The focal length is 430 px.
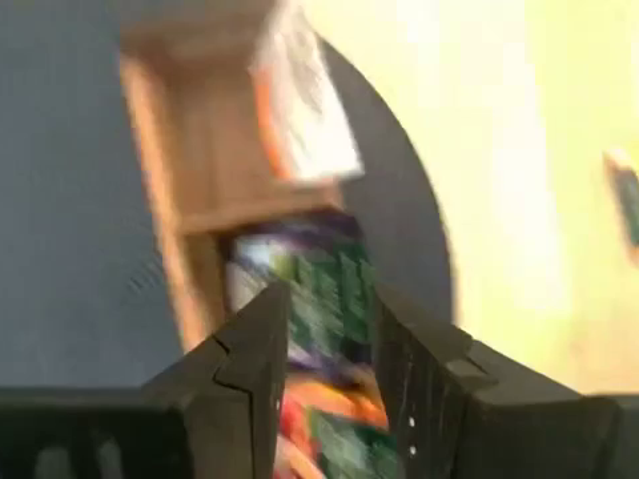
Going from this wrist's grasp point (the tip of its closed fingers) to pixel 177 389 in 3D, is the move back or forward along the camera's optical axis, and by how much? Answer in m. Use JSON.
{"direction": "back", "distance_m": 0.053}

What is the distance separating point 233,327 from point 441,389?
0.04 metres

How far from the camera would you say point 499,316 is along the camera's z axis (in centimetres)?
23.6

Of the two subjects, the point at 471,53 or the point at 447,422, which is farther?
the point at 471,53

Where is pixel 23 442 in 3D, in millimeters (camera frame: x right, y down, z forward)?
(-24, 17, 34)

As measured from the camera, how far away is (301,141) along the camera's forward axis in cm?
17.6

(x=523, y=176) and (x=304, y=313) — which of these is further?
(x=523, y=176)

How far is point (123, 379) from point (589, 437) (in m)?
0.24

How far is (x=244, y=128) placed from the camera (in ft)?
0.72

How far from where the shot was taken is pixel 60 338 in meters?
0.23

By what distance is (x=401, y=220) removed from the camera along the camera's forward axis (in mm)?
231

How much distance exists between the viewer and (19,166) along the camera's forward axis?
22.6 centimetres

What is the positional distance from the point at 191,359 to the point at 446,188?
0.19 meters

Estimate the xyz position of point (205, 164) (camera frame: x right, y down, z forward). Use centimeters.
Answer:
(-5.8, -3.8, 21.7)

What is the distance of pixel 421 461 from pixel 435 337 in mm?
21

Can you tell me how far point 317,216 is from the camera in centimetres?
17.8

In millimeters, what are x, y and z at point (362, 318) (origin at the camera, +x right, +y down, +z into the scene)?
(17, 31, 170)

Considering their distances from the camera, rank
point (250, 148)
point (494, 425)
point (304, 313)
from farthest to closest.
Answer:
point (250, 148) > point (304, 313) > point (494, 425)

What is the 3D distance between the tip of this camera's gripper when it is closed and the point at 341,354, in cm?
7.0

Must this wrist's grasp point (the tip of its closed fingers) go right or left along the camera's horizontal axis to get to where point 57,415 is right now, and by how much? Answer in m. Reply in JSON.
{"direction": "left", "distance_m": 0.023}

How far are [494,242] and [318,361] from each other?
11.8 centimetres

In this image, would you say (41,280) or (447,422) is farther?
(41,280)

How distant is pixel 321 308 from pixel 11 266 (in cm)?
18.3

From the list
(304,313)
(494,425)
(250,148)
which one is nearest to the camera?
(494,425)

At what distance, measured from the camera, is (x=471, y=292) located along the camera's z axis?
0.23 m

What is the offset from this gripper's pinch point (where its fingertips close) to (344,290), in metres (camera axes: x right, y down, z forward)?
(0.007, 0.001, 0.062)

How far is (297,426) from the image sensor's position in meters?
0.18
